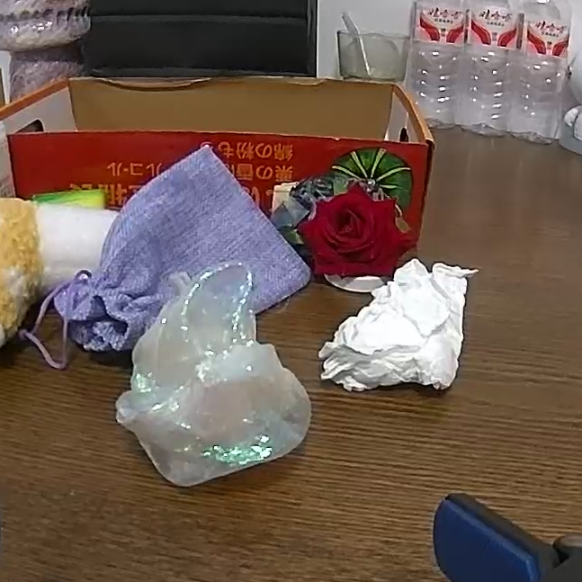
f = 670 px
Question: Does the iridescent plastic bag at (214, 404) measure more than 10 centimetres in width?
A. No B. Yes
Answer: A.

Question: Vertically in the frame, which direction is the iridescent plastic bag at (214, 404) from the lilac drawstring pouch: down or up?
A. down B. up
Answer: A.

Question: Seen from the camera, does the lilac drawstring pouch have to move closer or farther to get over to the iridescent plastic bag at (214, 404)?
A. farther B. closer
Answer: B.

Question: To be centred horizontally in the shot, must the lilac drawstring pouch move to the right or to the left?
A. left B. right
Answer: B.

